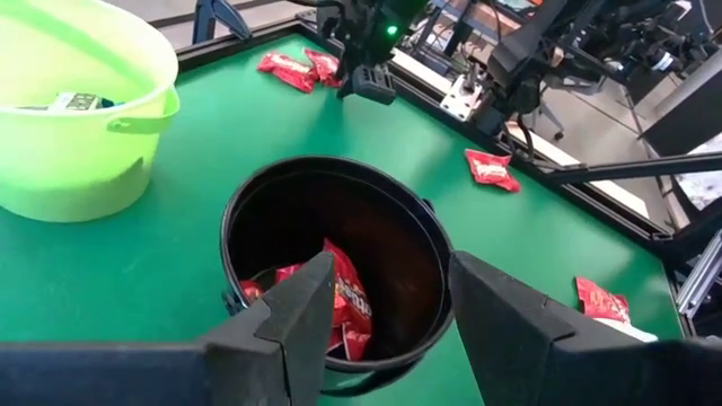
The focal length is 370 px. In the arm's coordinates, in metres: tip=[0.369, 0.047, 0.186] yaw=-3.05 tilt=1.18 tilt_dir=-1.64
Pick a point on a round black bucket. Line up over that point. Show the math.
Round black bucket: pixel (423, 243)
Where the gripper would land: below the picture
Offset right in the picture ≈ 0.070 m
Offset up in the picture ≈ 0.104 m
Picture right, in the arm's axes = (cos(yaw), sin(yaw)) = (cos(-3.05), sin(-3.05)) = (-0.996, -0.091)
Picture up, in the arm's axes = (-sin(yaw), cos(yaw)) = (0.091, -0.996)
Move = offset right * picture right + offset up * picture up = 0.070 * (-0.996, -0.091) + 0.104 * (0.091, -0.996) = (-0.060, -0.110) m
Target = tip + move = (0.369, 0.047) + (-0.060, -0.110) = (0.309, -0.063) m
Distance to move = sqrt((-0.060)^2 + (-0.110)^2) = 0.125 m
Lined up to begin with (within 0.02 m)? 0.125 >= 0.02, so no
